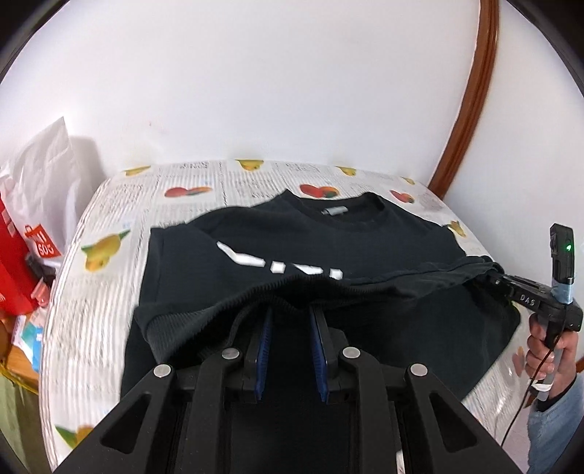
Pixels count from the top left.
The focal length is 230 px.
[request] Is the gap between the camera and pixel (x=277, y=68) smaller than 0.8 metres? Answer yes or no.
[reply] Yes
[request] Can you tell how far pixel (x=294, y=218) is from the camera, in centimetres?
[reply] Depth: 33.2 centimetres.
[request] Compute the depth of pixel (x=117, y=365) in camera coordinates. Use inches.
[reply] Depth: 5.9 inches.
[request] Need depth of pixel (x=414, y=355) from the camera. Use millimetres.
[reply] Pixel (x=414, y=355) sits about 188 millimetres away.
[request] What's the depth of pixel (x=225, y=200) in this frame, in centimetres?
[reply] 35.2 centimetres.
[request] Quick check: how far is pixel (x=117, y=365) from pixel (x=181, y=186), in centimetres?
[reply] Straight line: 31.1 centimetres.
